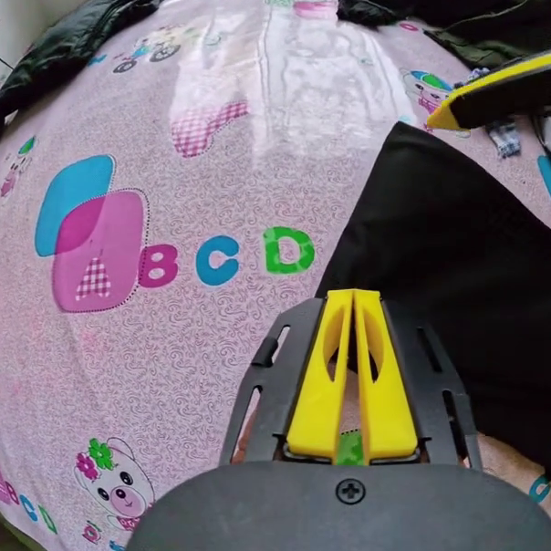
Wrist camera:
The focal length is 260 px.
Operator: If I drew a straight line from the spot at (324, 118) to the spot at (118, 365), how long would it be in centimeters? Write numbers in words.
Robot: Thirty-nine centimetres
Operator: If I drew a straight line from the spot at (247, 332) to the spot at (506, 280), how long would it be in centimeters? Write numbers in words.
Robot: Twenty-nine centimetres
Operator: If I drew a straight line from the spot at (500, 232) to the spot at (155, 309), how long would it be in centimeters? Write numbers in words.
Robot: Forty centimetres
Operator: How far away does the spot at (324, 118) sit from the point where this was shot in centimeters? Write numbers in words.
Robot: Thirty-one centimetres
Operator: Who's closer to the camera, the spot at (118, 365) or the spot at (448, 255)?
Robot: The spot at (448, 255)
